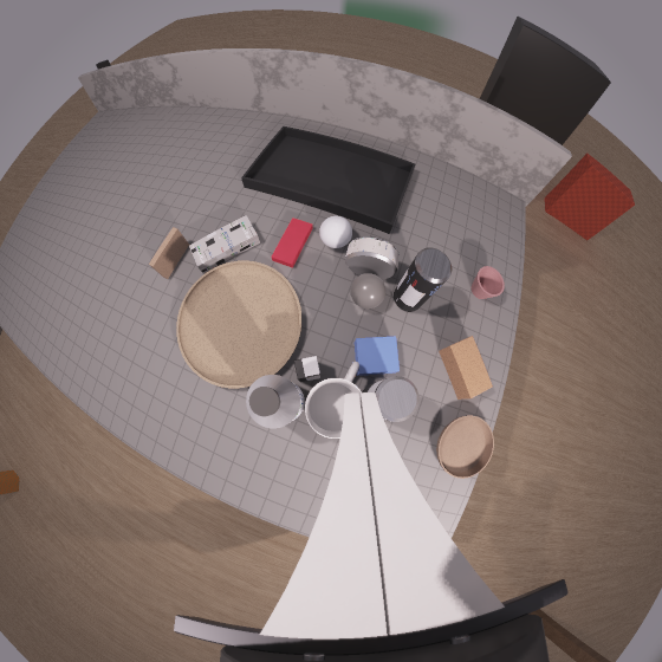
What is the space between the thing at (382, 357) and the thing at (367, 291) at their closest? 0.048 metres
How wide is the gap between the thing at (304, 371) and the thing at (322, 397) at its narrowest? 0.009 metres
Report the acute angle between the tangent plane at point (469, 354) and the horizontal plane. 0°
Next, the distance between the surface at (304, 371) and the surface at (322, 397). 0.068 metres
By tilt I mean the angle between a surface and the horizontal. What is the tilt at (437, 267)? 0°
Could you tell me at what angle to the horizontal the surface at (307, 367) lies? 0°
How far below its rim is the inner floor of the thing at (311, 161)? 0.025 metres
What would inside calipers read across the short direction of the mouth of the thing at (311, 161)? 0.174 metres
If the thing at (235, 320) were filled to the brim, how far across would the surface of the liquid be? 0.206 metres
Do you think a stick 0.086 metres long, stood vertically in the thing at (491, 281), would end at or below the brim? no
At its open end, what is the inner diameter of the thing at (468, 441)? 0.100 metres
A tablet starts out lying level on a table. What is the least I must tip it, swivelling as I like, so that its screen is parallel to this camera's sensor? 14°
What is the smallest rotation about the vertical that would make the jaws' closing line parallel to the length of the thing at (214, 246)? 28°
